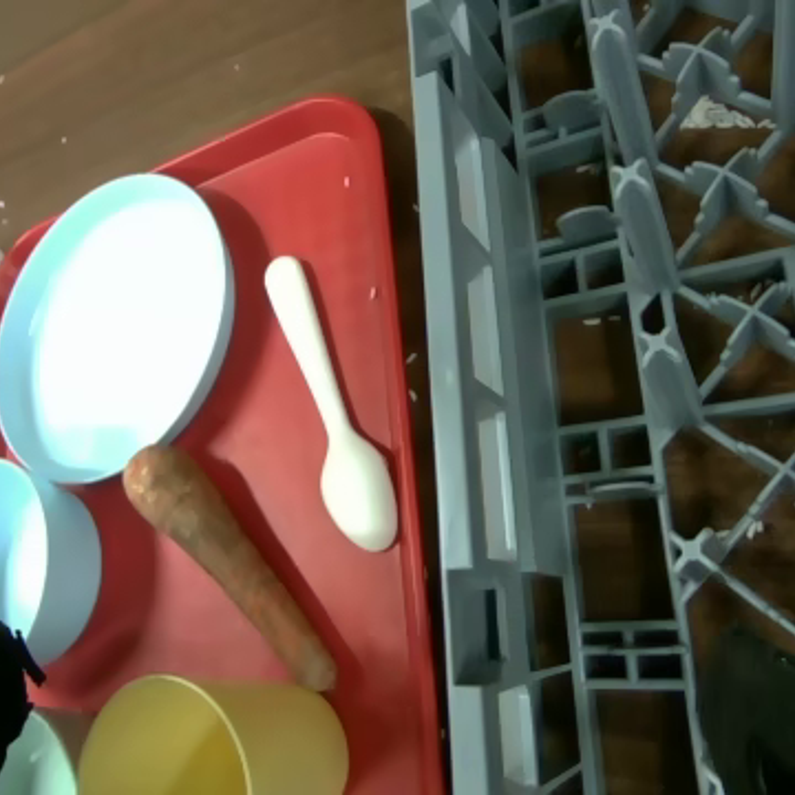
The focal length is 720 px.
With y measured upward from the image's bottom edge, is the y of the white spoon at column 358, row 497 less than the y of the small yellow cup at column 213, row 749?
No.
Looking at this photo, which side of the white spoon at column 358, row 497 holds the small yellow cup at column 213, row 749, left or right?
Left.
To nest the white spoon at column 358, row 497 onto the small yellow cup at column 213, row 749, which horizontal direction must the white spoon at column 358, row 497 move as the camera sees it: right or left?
Left.
